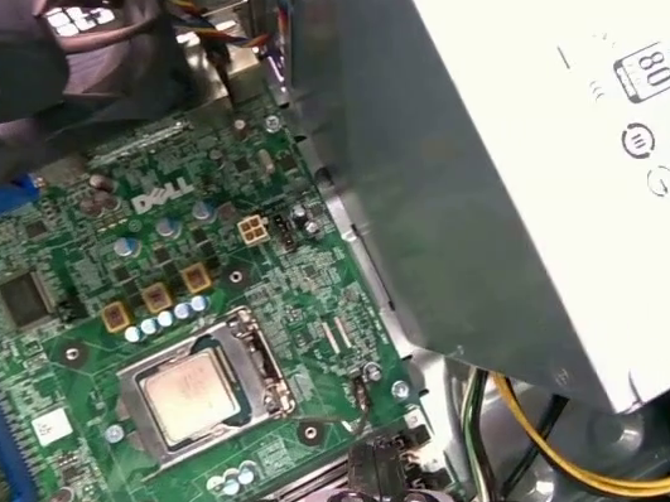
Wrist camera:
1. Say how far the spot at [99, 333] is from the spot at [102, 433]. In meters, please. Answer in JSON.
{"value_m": 0.042}
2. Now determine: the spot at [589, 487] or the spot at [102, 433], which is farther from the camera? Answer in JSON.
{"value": "spot at [102, 433]"}
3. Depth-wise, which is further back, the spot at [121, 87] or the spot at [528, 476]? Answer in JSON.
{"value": "spot at [528, 476]"}
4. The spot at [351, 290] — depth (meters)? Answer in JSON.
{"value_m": 0.224}
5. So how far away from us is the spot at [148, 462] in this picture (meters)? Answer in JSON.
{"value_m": 0.209}
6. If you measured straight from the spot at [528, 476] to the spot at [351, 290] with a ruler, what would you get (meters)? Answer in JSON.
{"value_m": 0.123}
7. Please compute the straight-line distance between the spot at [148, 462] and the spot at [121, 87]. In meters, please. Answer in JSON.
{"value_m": 0.150}
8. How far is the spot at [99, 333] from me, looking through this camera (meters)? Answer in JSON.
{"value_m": 0.213}
